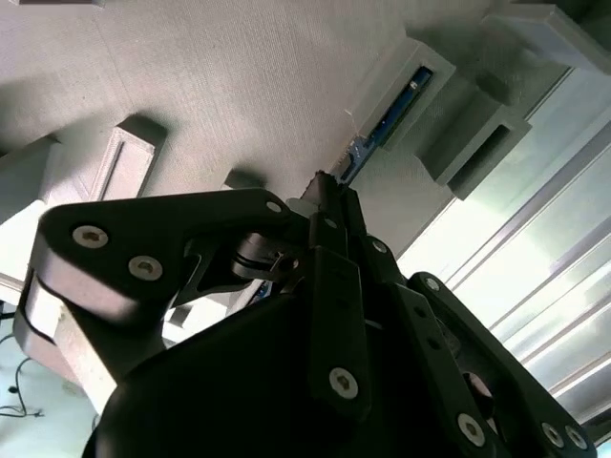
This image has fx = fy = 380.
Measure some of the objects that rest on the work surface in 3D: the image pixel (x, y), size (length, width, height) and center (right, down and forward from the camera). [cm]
1. gray rectangular plastic block: [396, 67], [3.3, 2.0, 2.8], [3.1, -5.1, 13.5] cm
2. gray rectangular plastic block: [487, 130], [3.3, 1.7, 2.8], [6.1, -3.4, 14.5] cm

